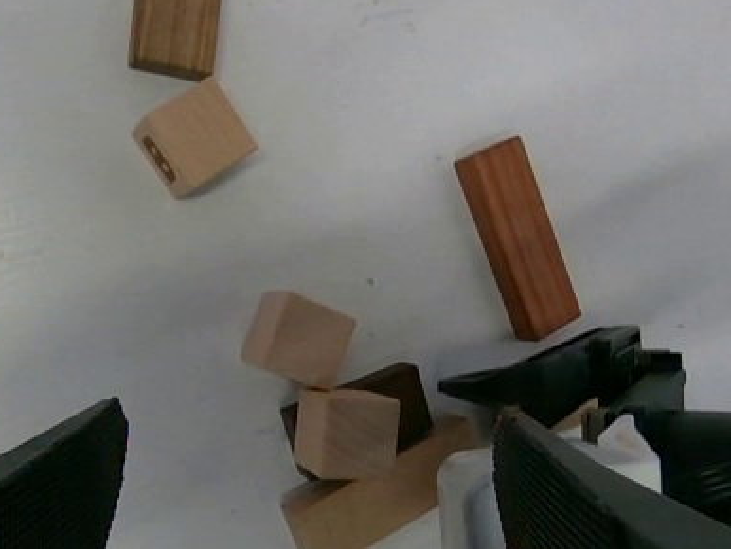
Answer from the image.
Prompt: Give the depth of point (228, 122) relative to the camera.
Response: Roughly 26.3 cm

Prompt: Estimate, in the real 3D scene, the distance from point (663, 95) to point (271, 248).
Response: Roughly 22.7 cm

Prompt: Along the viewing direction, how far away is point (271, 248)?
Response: Roughly 30.0 cm

